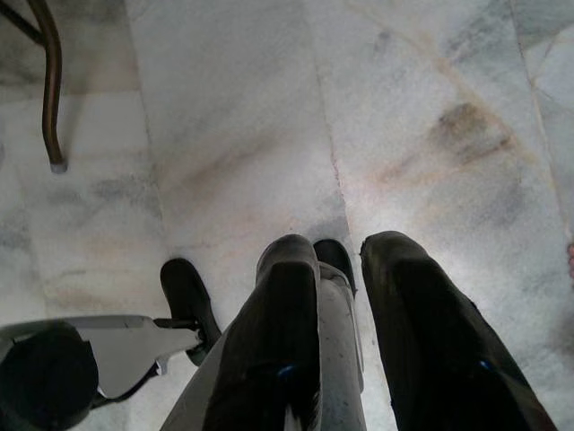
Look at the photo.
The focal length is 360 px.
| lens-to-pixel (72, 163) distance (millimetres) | 698 |
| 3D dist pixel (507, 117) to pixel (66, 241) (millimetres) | 818 |
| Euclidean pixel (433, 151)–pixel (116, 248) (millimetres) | 595 |
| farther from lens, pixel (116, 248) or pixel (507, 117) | pixel (116, 248) |
